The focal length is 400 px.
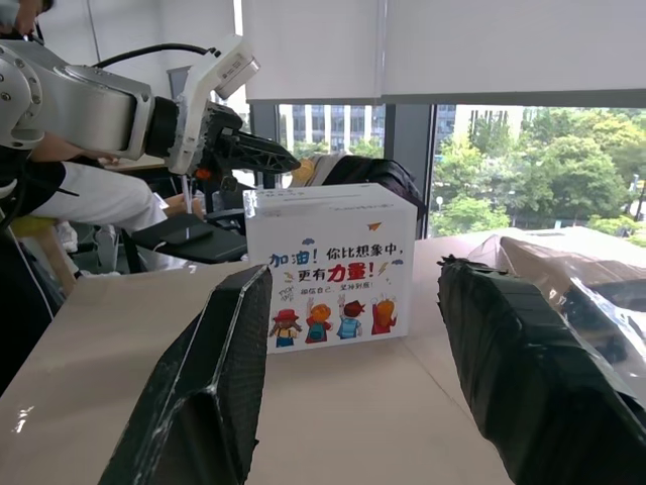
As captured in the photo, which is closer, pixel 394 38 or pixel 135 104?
pixel 135 104

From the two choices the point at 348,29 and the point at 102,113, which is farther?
the point at 348,29

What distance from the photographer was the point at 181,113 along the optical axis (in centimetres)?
33.0

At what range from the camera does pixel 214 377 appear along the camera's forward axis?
6.1 centimetres

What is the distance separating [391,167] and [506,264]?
0.551m

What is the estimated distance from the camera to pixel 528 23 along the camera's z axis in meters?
0.692

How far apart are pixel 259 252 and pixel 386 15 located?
0.901 m

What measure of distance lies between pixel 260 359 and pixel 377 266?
12.73 inches

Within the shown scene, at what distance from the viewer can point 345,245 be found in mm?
386

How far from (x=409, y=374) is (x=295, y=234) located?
178 millimetres

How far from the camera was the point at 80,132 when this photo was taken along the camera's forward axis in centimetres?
29.3

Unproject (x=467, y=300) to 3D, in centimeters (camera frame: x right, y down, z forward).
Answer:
(3.2, 1.2, 8.3)

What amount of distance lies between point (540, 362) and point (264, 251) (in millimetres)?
318

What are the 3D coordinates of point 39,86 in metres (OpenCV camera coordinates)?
(-0.189, -0.106, 0.270)

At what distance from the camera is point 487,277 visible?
0.265ft

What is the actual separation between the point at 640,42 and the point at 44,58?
73.3cm

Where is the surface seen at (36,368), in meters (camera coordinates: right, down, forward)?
(-0.290, 0.131, 0.409)

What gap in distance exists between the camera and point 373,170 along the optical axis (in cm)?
89.9

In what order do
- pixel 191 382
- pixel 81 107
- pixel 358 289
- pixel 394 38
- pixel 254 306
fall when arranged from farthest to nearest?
pixel 394 38, pixel 358 289, pixel 81 107, pixel 254 306, pixel 191 382

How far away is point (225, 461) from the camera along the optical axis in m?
0.065

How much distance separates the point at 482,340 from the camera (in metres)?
0.076

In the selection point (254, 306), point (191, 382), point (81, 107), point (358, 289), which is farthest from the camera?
point (358, 289)
